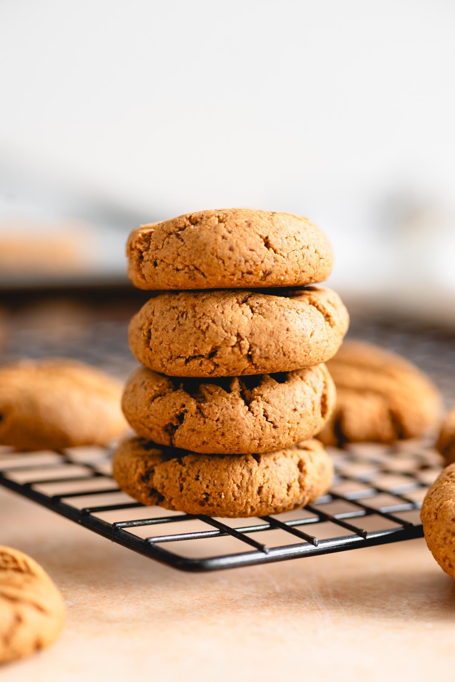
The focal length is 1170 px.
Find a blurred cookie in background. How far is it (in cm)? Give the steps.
Location: (379, 397)
Edges: (335, 385), (440, 411)
Apparent size = √((440 − 335)² + (411 − 385)²) = 108 px
True size ≈ 3.8 cm
Distance = focal length × true size ÷ apparent size = 1170 × 3.8 ÷ 108 = 41.2 cm
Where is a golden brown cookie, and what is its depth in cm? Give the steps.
Location: (238, 331)
Edges: (129, 338), (348, 323)
Apparent size = √((348 − 129)² + (338 − 323)²) = 220 px
True size ≈ 5.6 cm
Distance = focal length × true size ÷ apparent size = 1170 × 5.6 ÷ 220 = 29.8 cm
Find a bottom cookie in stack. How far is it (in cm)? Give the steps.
Location: (223, 479)
Edges: (113, 474), (330, 481)
Apparent size = √((330 − 113)² + (481 − 474)²) = 217 px
True size ≈ 5.8 cm
Distance = focal length × true size ÷ apparent size = 1170 × 5.8 ÷ 217 = 31.3 cm
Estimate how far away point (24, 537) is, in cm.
33.7
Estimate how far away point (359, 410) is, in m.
0.41
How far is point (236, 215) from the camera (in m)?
0.30
